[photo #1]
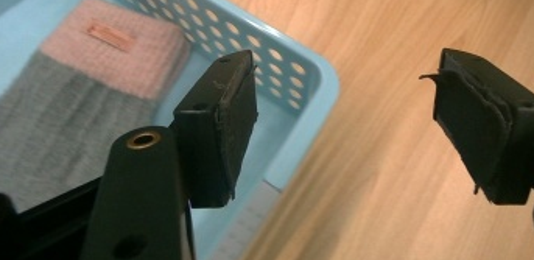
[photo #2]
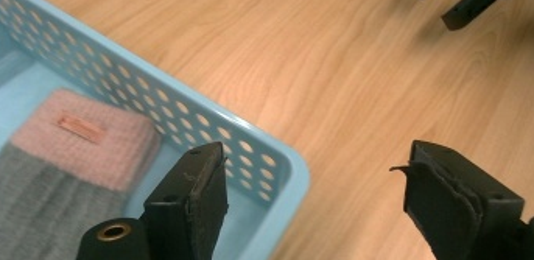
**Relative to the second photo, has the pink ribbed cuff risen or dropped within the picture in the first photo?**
risen

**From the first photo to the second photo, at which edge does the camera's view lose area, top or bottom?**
bottom

